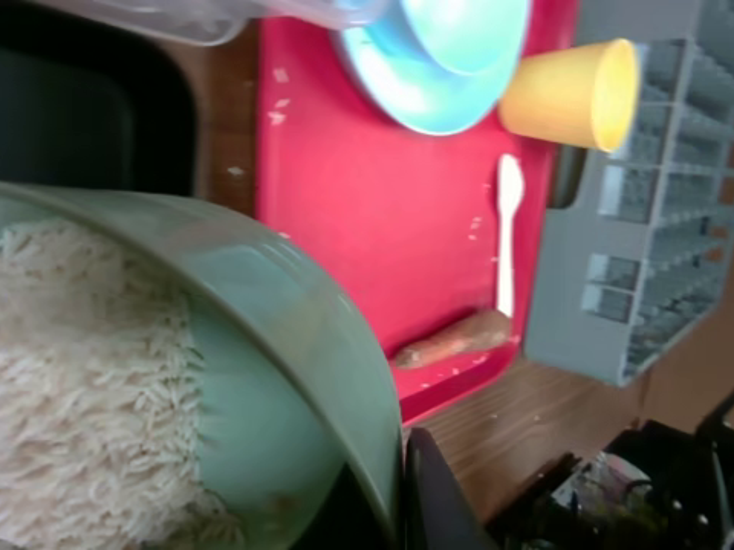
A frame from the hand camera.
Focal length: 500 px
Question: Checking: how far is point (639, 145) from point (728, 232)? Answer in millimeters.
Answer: About 480mm

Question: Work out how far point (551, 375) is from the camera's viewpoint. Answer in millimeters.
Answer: About 595mm

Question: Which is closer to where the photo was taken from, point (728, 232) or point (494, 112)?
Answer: Point (494, 112)

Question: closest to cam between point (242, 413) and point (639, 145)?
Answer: Point (242, 413)

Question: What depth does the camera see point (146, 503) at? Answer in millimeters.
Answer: About 118mm

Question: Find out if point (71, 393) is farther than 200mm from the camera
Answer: Nope

